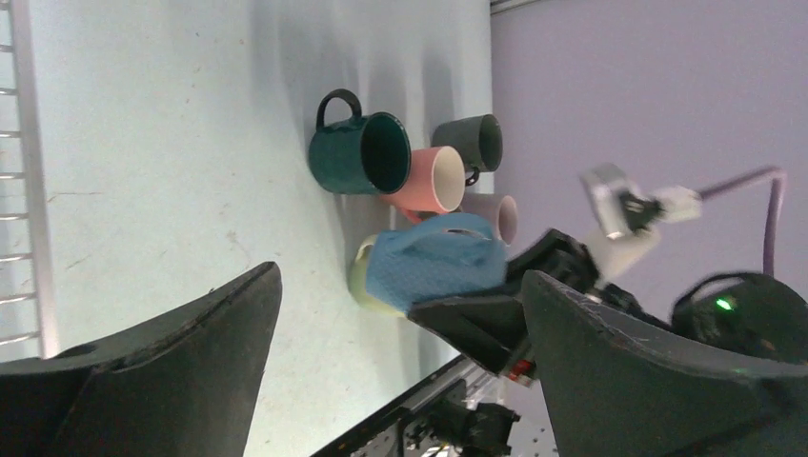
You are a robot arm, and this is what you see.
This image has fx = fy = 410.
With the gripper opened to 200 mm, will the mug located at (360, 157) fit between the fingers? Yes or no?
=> Yes
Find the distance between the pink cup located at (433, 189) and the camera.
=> Looks like 487 mm.
